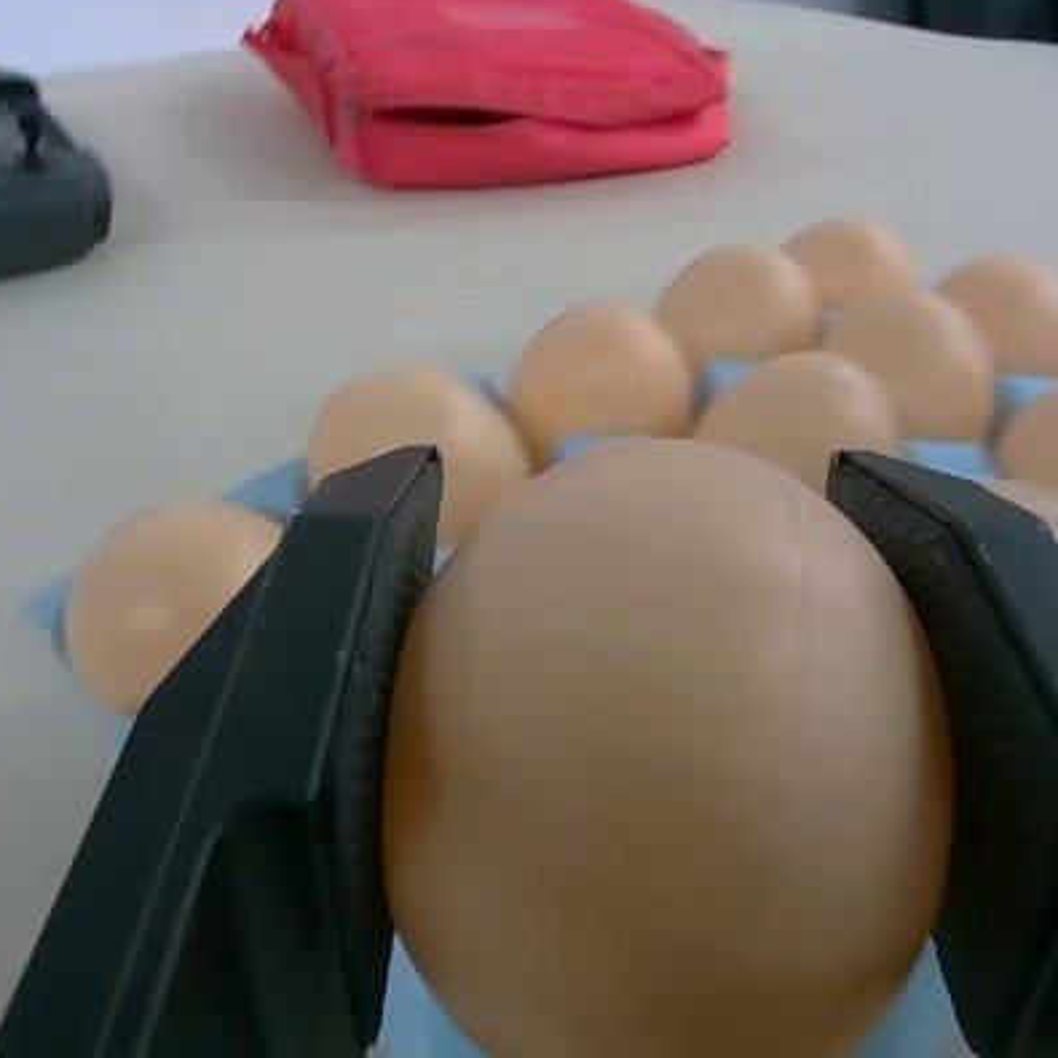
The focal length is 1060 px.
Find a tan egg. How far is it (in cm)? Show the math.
Position in the image: (170, 569)
Edges: (78, 673), (224, 505)
Size in the image = sqrt((224 - 78)**2 + (673 - 505)**2) = 223 px
Real size ~ 3.6 cm
Depth = focal length * real size / size in the image = 1060 * 3.6 / 223 = 17.1 cm
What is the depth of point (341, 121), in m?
0.468
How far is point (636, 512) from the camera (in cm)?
7.7
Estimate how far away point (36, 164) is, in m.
0.402
